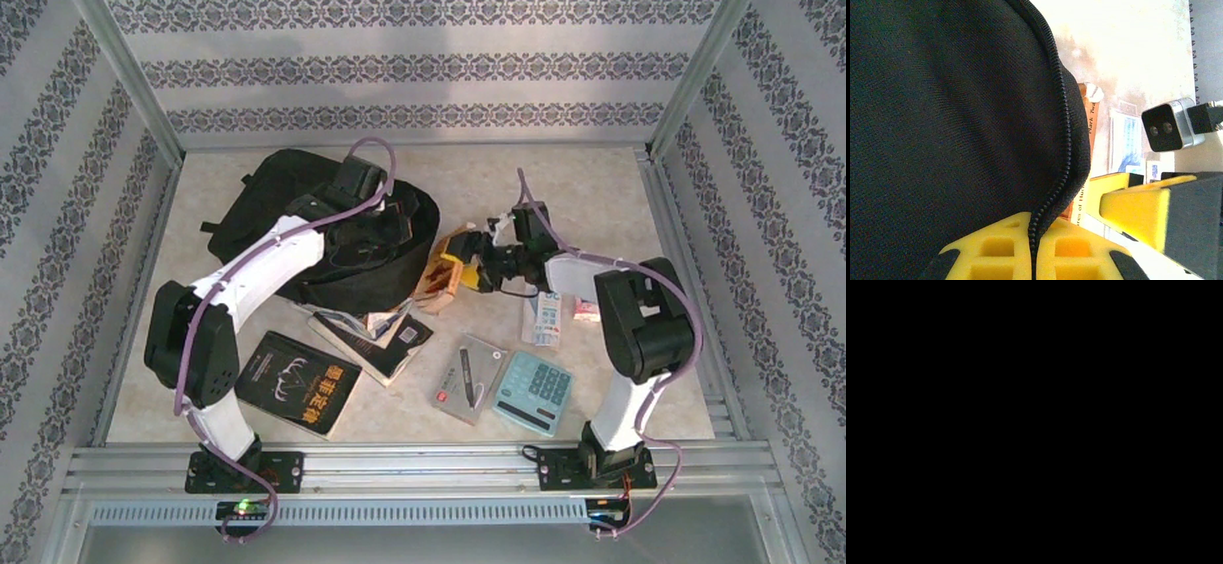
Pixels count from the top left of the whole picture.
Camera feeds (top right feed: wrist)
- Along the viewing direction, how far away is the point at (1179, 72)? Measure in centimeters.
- Approximately 48 centimeters.
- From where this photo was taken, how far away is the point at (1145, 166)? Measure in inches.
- Approximately 16 inches.
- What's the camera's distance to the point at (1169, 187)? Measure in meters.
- Approximately 0.12 meters.
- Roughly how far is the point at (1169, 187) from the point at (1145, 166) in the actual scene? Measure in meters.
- Approximately 0.31 meters.
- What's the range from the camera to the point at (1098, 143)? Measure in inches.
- Approximately 14 inches.
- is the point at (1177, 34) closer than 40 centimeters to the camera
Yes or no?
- No.
